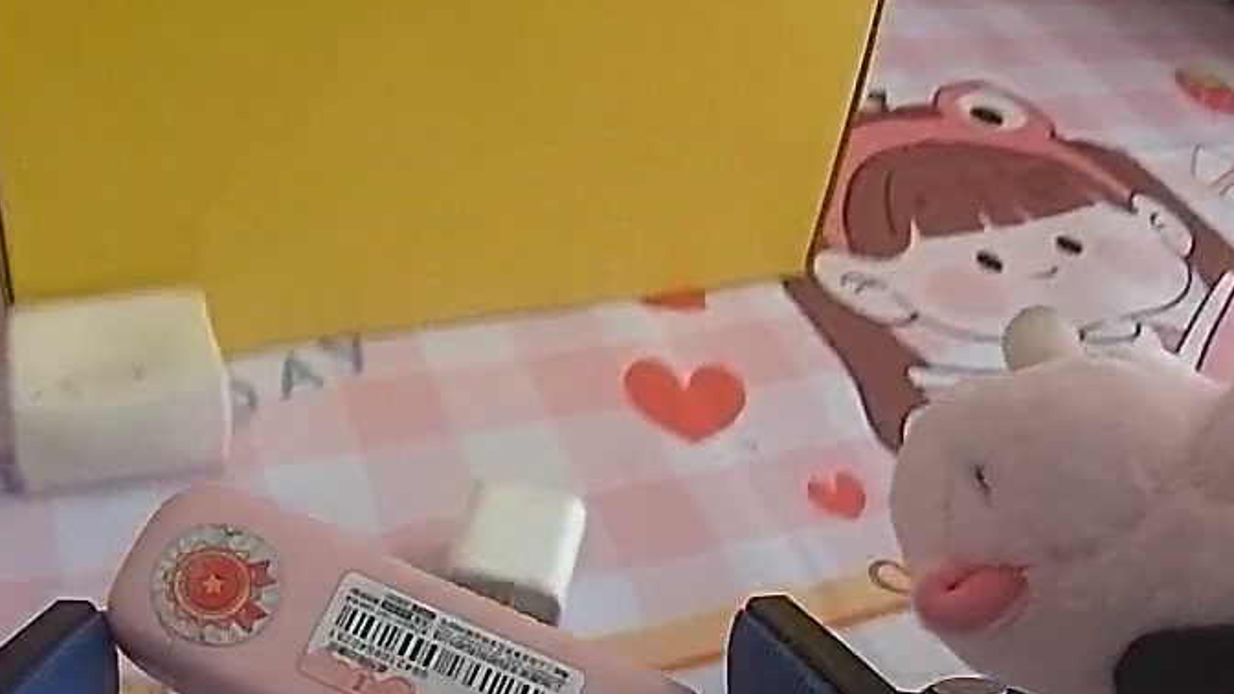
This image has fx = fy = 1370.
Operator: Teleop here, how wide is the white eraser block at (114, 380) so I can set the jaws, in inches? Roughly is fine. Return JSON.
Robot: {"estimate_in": 2}
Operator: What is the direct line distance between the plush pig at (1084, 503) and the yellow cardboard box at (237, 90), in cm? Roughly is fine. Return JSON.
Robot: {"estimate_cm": 21}
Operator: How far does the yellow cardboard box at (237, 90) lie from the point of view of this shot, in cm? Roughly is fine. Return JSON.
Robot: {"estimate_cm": 32}
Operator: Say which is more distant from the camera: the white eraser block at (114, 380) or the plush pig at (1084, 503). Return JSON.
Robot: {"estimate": "white eraser block"}
